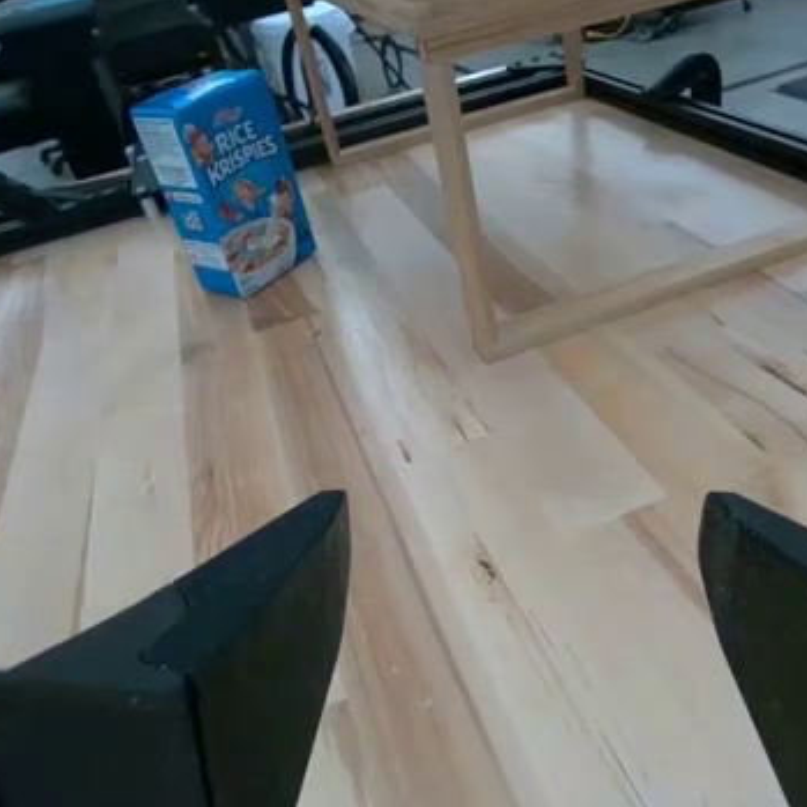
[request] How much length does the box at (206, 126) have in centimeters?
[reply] 12.8 cm
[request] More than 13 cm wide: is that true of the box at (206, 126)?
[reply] no
